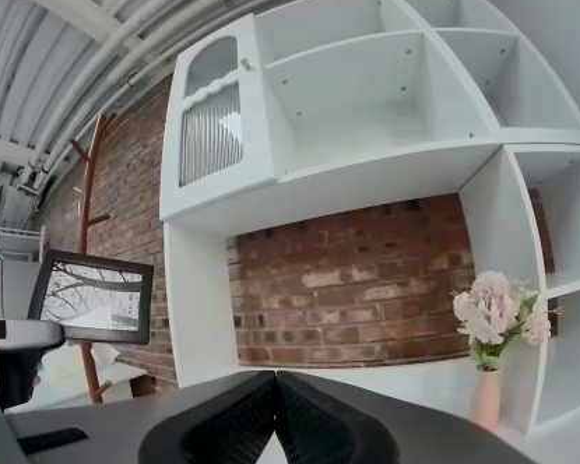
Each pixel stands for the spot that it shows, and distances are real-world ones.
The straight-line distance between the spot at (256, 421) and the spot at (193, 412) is 1.5 in.
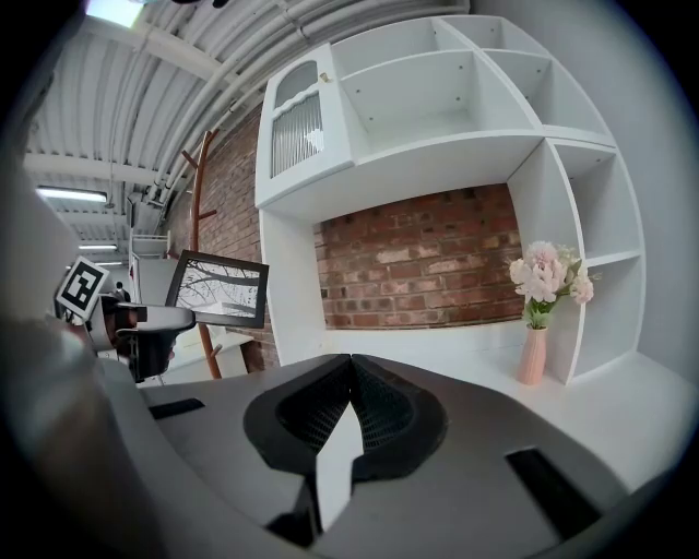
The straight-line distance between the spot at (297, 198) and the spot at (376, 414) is 18.0 in.
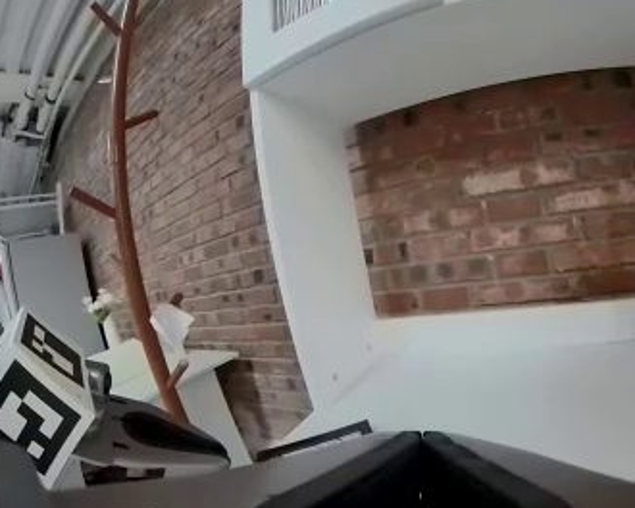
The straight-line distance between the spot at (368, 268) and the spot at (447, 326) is 9.7 in.
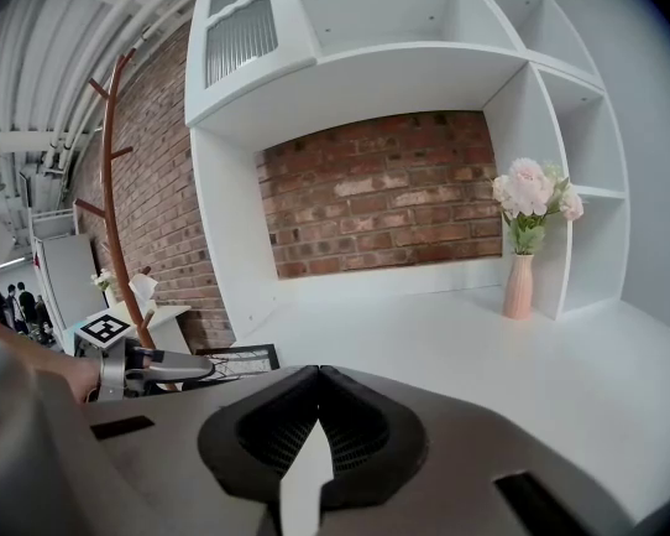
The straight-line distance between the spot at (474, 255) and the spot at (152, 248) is 59.5 in.
